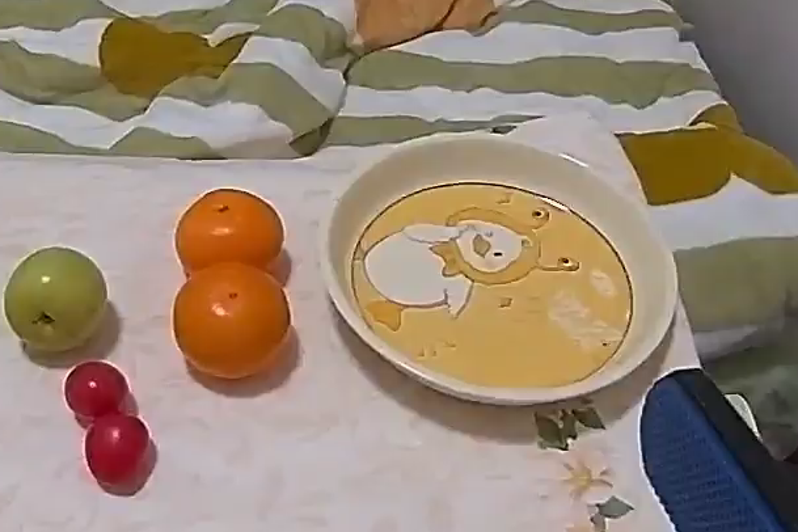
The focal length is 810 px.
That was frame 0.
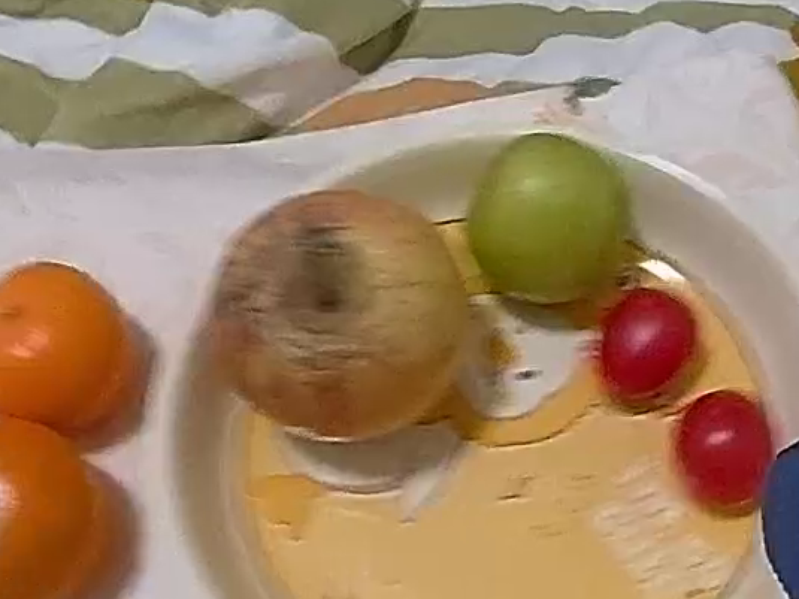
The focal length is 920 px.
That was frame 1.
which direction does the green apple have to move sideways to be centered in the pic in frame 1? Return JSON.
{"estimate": "left"}

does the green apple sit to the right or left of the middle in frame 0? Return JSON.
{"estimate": "left"}

